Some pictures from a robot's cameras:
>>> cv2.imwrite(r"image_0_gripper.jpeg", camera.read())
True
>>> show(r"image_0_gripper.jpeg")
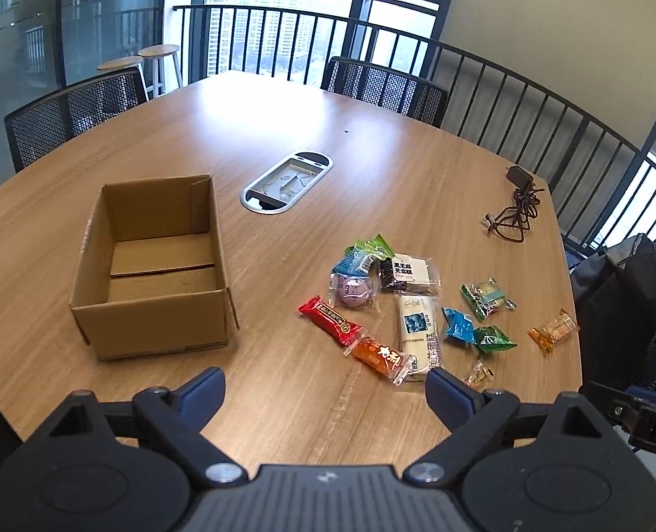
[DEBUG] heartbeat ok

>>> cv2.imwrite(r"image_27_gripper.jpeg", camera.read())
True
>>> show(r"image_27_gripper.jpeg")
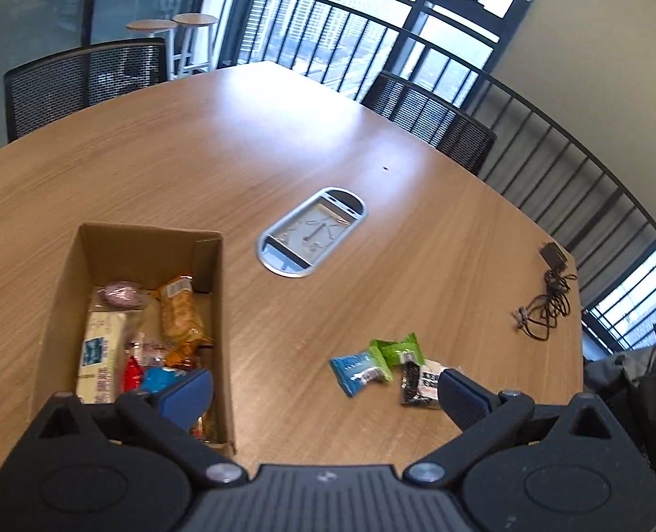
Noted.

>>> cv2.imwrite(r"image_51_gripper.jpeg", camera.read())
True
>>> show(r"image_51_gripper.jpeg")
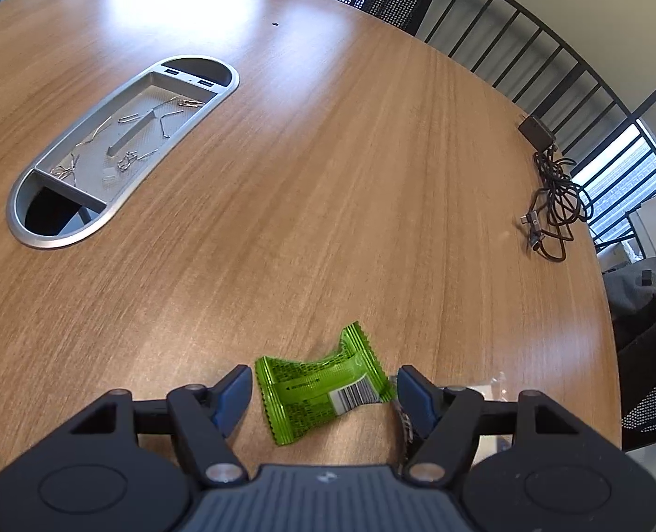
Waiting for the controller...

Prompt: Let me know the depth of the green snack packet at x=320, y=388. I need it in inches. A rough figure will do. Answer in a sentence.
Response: It's about 6 inches away.

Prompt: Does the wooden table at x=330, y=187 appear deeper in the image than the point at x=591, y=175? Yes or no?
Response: No.

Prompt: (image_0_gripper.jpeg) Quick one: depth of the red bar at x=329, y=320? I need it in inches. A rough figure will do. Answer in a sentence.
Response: It's roughly 16 inches from the lens.

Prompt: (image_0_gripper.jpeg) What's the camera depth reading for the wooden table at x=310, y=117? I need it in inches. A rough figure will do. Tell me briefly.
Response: 34 inches or so.

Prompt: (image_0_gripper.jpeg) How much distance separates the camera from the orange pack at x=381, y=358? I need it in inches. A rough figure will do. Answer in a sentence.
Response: Its depth is about 14 inches.

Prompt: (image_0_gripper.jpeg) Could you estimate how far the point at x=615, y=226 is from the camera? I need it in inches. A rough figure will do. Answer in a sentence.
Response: That's 60 inches.

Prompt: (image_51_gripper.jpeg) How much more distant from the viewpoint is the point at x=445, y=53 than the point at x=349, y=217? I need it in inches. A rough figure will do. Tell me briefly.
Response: 38 inches farther.

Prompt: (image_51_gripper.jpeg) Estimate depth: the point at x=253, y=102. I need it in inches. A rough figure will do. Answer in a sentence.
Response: The depth is 11 inches.

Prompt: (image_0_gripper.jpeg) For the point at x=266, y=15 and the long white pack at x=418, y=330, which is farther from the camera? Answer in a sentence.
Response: The point at x=266, y=15 is further away.

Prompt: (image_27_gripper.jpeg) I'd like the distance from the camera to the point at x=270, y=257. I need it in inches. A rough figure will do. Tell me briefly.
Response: 18 inches, roughly.

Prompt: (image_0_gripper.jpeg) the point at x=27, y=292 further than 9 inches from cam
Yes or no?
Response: Yes.

